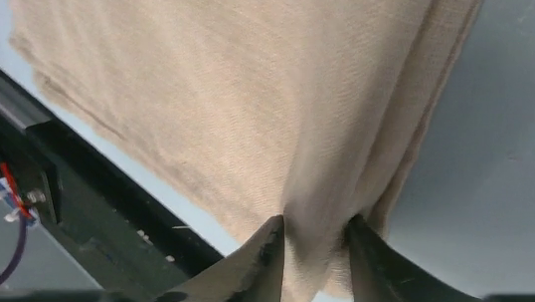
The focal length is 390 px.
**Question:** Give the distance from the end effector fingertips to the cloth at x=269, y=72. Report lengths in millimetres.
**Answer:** 59 millimetres.

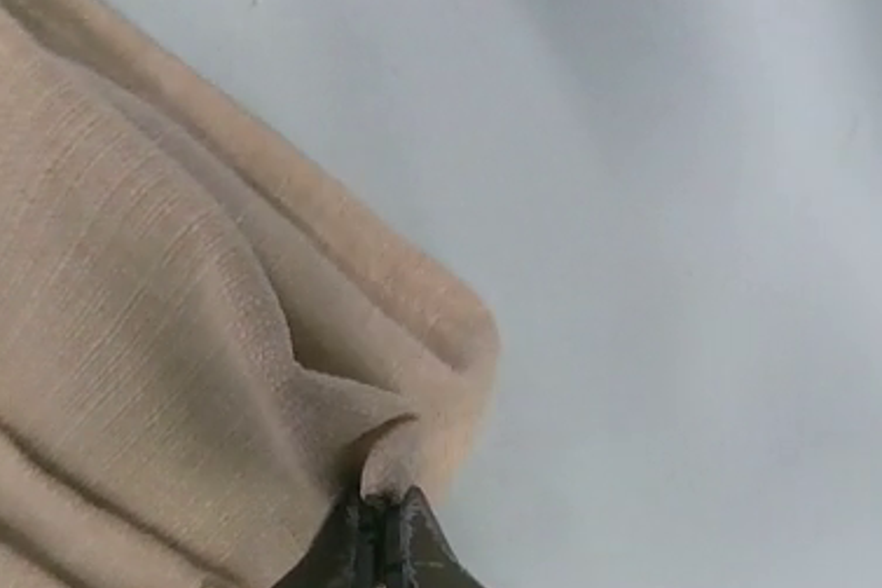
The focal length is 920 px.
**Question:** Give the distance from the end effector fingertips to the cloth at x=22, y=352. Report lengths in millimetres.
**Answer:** 67 millimetres.

